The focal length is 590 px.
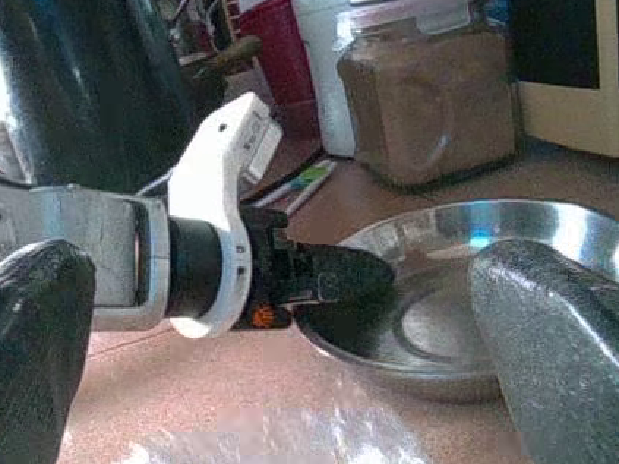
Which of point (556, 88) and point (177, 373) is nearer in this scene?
point (177, 373)

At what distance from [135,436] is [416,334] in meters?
0.147

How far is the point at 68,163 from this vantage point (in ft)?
1.433

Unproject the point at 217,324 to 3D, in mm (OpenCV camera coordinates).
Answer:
(-41, 41, 255)

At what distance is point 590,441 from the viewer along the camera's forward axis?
72 millimetres

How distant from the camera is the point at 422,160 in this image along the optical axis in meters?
0.457

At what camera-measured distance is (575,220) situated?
1.005 ft

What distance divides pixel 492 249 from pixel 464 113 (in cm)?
37.4

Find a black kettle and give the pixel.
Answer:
(59,38)

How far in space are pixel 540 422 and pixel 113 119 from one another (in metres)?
0.413

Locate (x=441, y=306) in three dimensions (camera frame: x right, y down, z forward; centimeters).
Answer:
(6.9, 4.0, 31.5)

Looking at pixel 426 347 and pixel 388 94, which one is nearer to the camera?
pixel 426 347

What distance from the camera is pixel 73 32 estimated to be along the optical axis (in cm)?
41.8

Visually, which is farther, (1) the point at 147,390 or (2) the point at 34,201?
(1) the point at 147,390

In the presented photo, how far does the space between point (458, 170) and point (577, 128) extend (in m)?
0.087

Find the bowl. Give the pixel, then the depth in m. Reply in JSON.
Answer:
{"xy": [433, 318], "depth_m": 0.308}

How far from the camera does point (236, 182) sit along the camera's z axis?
0.277 metres

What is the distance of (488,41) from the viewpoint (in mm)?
438

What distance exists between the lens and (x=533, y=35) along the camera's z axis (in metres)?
0.434
